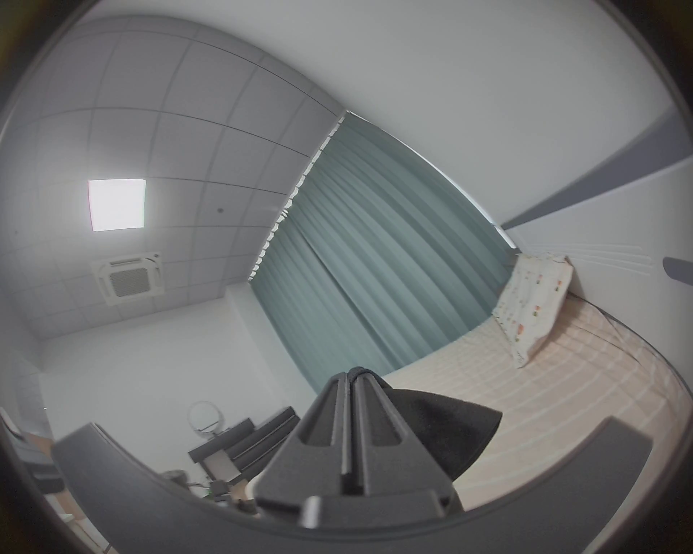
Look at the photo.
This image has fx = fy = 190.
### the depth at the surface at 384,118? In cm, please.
113.7

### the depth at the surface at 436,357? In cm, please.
124.8

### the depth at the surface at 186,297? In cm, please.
260.1

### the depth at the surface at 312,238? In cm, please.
237.4

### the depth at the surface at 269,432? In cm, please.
208.0

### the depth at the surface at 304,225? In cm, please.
242.2

